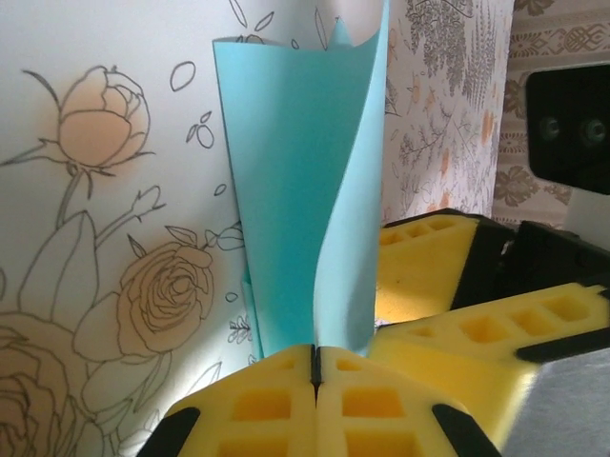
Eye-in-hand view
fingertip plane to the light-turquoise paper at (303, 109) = 0.041 metres
